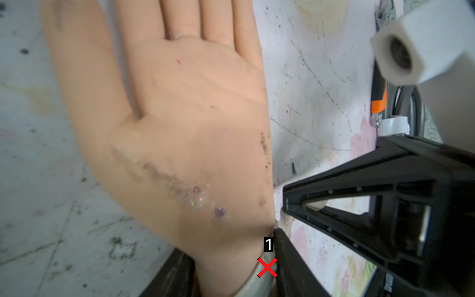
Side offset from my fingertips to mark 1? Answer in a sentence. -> Seen from the wrist camera, mark 1 is offset from the fingertips by 1.5cm to the right.
